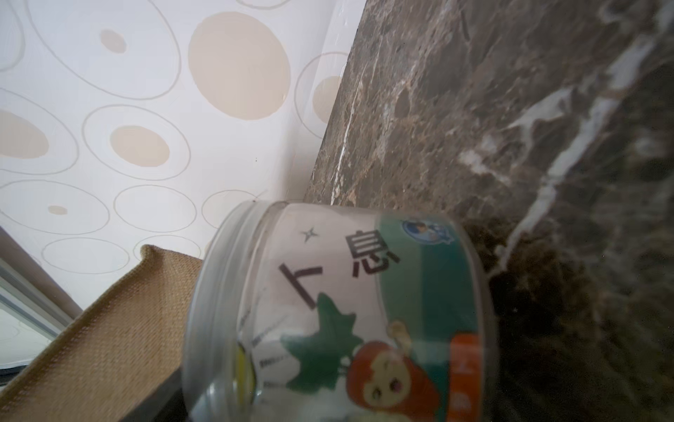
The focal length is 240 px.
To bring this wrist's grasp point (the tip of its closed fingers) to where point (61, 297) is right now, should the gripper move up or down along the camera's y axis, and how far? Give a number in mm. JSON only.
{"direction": "down", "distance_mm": 105}

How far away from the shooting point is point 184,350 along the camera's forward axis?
61 mm

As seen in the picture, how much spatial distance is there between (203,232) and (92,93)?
243 millimetres

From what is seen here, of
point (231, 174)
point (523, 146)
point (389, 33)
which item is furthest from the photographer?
point (231, 174)

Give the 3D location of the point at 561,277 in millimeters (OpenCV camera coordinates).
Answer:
(76, 21, 79)

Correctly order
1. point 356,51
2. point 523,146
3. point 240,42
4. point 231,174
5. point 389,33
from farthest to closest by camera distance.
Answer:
1. point 231,174
2. point 240,42
3. point 356,51
4. point 389,33
5. point 523,146

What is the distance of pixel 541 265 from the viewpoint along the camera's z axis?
8.4 centimetres

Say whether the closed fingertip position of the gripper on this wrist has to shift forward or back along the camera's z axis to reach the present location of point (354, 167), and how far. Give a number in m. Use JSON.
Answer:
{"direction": "forward", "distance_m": 0.120}

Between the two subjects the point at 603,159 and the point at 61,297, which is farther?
the point at 61,297

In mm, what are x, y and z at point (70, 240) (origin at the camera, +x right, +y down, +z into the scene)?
(-412, 45, 365)

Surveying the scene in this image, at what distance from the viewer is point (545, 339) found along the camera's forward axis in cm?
8.3

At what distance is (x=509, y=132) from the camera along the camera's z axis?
0.313 ft

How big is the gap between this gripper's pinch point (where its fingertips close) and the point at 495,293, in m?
0.069

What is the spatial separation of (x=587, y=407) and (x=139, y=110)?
39.0 cm

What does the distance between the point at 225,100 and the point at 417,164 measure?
0.245m

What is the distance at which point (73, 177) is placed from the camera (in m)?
0.299

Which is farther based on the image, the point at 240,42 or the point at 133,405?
the point at 240,42

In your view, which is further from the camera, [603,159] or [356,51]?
[356,51]

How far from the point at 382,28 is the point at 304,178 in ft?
0.791

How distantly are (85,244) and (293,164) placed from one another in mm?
359

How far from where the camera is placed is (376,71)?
0.609 ft

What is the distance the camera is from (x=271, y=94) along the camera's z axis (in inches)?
11.26

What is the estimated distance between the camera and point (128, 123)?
27.1 cm

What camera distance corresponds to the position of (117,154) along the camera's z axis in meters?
0.293

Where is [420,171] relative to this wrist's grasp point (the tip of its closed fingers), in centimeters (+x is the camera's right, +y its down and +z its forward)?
(4.9, -7.2, 4.4)

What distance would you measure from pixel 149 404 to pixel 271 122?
0.969 ft

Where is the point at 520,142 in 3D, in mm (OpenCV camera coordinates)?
(72, -24, 92)
